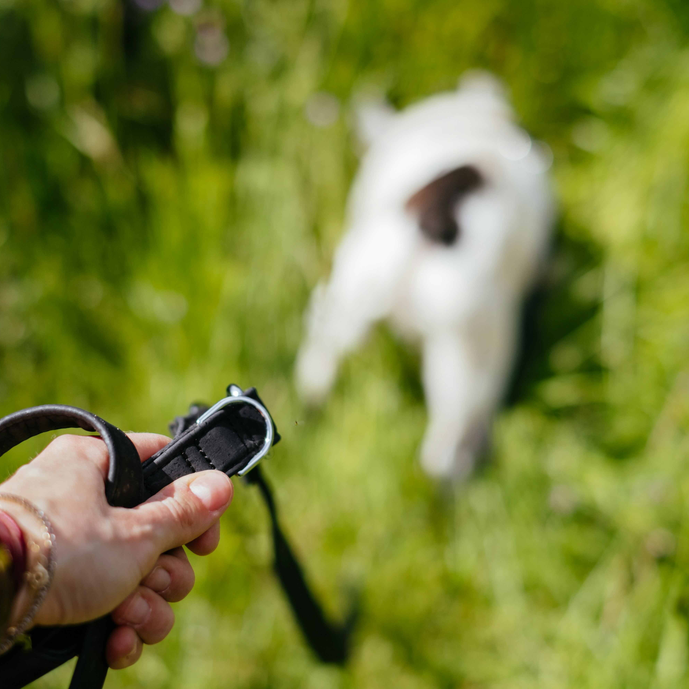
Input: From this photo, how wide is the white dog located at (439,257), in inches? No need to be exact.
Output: About 9 in
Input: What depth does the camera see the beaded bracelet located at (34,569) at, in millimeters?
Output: About 278 mm
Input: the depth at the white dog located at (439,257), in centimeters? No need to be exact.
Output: About 67 cm
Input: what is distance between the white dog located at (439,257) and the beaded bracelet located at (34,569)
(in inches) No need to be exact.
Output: About 20 in
